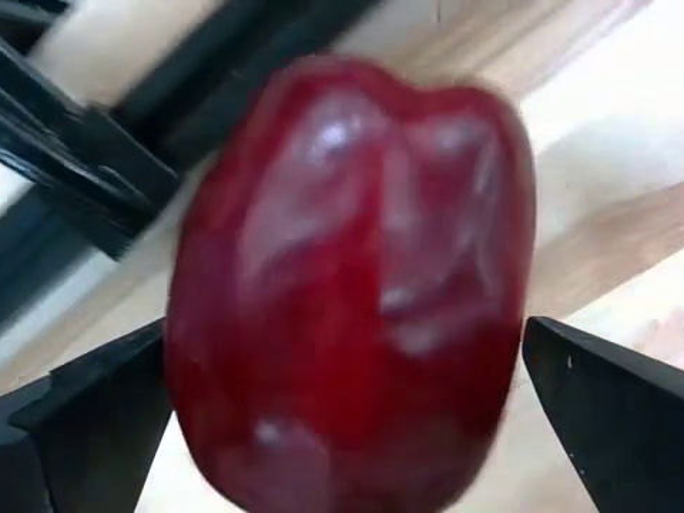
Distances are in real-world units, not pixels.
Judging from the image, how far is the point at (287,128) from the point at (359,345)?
3.6 centimetres
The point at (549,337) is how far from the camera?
9.9 centimetres
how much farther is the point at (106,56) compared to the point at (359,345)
2.6 centimetres
